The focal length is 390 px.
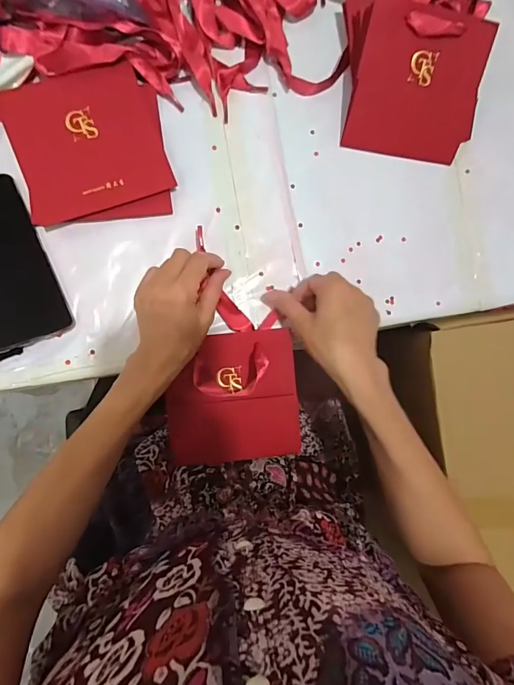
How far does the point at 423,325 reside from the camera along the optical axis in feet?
1.625

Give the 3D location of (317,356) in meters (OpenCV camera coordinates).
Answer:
(0.057, 0.013, 0.375)

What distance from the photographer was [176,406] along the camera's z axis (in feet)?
1.342

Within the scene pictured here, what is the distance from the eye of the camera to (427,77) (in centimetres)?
42.6

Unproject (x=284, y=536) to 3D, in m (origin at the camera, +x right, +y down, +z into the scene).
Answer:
(0.022, 0.156, 0.324)

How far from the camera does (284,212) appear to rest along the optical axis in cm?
43.9

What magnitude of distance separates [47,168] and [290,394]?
0.333 metres

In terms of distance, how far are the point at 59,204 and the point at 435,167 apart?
42.7 cm

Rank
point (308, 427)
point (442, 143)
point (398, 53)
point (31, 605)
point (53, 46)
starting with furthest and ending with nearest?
point (308, 427) → point (442, 143) → point (398, 53) → point (53, 46) → point (31, 605)

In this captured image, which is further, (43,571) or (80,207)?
(80,207)

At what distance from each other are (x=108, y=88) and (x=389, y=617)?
1.647 feet

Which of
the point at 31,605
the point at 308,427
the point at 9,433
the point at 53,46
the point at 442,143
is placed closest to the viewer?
the point at 31,605

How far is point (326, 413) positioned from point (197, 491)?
0.220 m

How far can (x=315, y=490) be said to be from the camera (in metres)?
0.495

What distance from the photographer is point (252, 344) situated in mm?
421

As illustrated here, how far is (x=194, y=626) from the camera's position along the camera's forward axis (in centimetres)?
22.4

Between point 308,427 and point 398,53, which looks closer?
point 398,53

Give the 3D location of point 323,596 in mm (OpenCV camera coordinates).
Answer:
(40, 153, 244)

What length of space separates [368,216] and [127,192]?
0.271 metres

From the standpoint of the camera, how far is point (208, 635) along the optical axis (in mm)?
218

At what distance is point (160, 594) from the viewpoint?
0.845 feet

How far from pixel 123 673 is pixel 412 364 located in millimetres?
427

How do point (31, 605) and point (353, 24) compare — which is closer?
point (31, 605)
